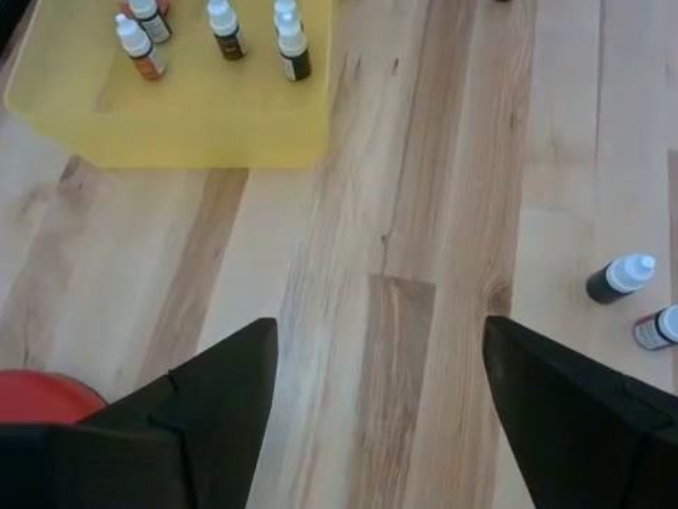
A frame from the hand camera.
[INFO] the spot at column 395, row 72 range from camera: 0.326m
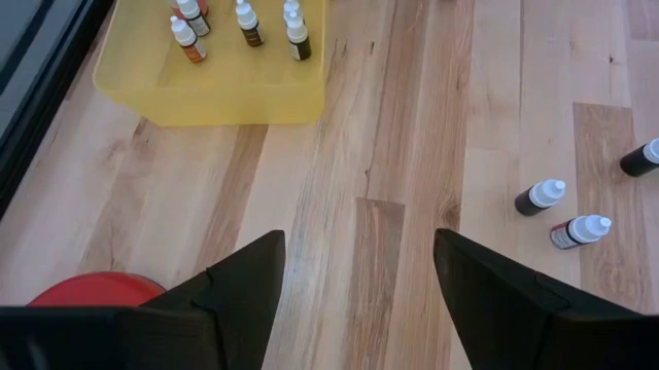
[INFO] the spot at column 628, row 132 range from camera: 0.272m
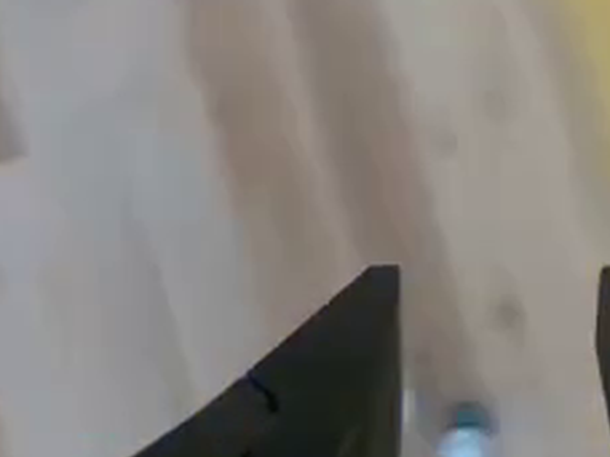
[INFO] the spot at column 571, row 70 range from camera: 0.334m
